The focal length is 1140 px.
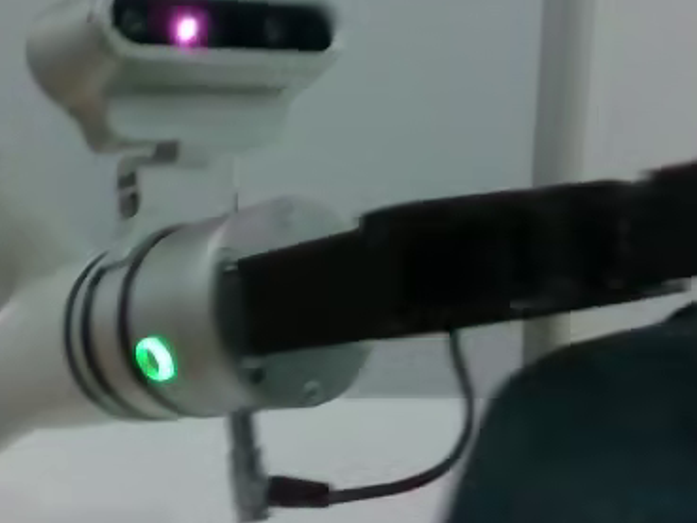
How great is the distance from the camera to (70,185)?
130.6 cm

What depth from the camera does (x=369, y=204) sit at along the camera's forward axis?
1.311 m

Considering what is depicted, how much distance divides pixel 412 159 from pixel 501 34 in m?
0.168

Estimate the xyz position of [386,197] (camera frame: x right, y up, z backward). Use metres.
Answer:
(0.043, 0.074, -1.309)

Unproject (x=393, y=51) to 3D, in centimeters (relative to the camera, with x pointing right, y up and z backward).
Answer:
(5.0, 23.2, -126.3)

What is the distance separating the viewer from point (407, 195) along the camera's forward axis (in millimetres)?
1309

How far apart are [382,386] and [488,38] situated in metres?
0.419

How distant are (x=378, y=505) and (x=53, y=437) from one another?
7.91 inches

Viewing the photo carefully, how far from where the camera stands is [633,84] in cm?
112.3

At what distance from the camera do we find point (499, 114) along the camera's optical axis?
4.213 feet

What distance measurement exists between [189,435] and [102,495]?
0.283ft

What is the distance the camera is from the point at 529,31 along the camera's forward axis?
125.9cm

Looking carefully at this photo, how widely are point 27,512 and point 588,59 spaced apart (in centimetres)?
84.8

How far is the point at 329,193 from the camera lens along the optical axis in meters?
1.308

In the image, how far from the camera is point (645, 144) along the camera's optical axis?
109.9 cm

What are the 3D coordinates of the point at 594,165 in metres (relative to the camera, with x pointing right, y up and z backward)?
(0.257, 0.102, -1.219)

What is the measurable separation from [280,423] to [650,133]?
1.837ft

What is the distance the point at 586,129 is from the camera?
4.061 feet
